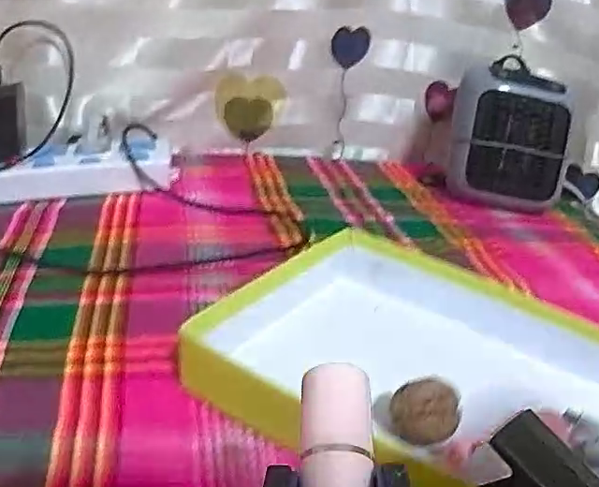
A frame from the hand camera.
what depth is point (235,346) at
Use cm.
Answer: Approximately 29 centimetres.
closer to camera: point (36,317) or point (499,418)?
Answer: The closer one is point (499,418).
Please determine how far apart point (36,317) and point (418,386) are. Use cm.
Answer: I'd say 21 centimetres.
Estimate the distance from the camera to point (497,155). Use cm.
Answer: Roughly 51 centimetres.
I need to know if point (472,95) is closer than 22 centimetres to the camera. Answer yes or no.
Answer: no
Tell which is farther away: point (418,386) or point (277,331).
Answer: The farther one is point (277,331).
